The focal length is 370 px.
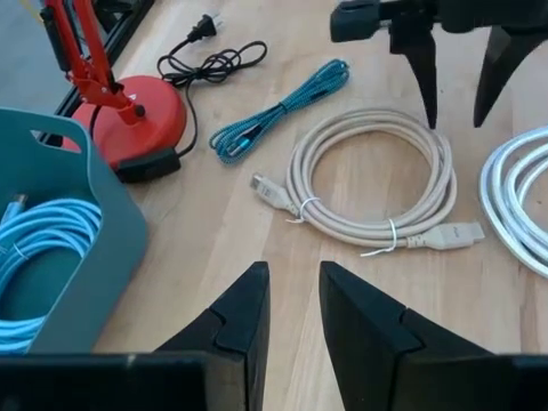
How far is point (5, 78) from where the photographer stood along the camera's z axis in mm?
2392

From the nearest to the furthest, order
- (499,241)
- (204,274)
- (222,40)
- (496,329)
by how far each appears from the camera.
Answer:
1. (496,329)
2. (499,241)
3. (204,274)
4. (222,40)

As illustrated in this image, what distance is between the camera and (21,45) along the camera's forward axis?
2.575 meters

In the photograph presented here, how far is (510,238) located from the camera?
26.7 centimetres

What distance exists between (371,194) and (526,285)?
0.419ft

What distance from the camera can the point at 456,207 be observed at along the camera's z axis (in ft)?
0.986

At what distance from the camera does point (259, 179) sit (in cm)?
34.7

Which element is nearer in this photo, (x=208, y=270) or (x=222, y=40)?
(x=208, y=270)

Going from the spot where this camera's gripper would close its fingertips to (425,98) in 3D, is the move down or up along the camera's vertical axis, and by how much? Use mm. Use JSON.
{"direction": "up", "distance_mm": 100}

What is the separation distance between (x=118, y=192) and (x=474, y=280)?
0.278 metres

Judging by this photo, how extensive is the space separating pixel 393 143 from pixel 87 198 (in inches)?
11.93

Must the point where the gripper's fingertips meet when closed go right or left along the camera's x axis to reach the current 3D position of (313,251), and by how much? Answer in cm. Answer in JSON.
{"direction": "right", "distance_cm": 2.7}

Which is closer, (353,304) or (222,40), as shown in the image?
(353,304)

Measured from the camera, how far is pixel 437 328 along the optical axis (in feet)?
0.223

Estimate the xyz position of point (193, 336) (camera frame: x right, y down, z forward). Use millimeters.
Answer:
(-14, 23, 63)

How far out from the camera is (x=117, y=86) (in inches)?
14.51

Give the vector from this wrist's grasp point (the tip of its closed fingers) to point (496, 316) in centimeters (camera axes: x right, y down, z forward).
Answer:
(14.5, 5.5, 14.5)

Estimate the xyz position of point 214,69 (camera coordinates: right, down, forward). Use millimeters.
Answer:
(-72, -163, 440)

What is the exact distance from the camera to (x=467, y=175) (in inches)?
12.29

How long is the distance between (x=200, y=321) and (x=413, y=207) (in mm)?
265

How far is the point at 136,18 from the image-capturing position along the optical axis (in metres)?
0.561

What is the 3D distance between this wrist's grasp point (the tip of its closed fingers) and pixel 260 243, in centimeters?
21.4

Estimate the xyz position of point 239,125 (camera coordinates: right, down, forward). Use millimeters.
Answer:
(-37, -83, 384)

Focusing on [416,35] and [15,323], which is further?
[15,323]

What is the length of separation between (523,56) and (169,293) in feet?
1.036

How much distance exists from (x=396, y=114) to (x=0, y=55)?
3.199 meters

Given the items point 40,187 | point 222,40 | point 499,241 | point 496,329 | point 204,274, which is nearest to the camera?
point 496,329
